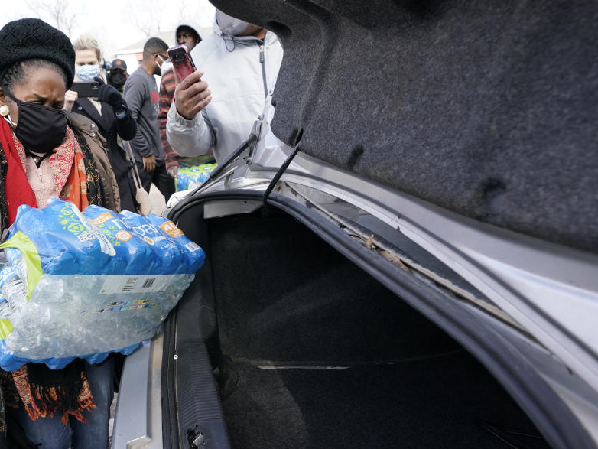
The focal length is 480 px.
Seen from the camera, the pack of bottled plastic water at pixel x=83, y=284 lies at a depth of 1.04 metres.
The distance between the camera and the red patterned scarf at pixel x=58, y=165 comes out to 1.35 metres.
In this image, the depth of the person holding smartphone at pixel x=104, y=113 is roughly 2.30 metres.
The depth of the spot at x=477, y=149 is 0.63 metres.
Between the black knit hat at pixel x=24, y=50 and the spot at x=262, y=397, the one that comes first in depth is the black knit hat at pixel x=24, y=50.
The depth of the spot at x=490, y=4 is 0.64 metres.
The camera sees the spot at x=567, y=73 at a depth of 0.56 metres.
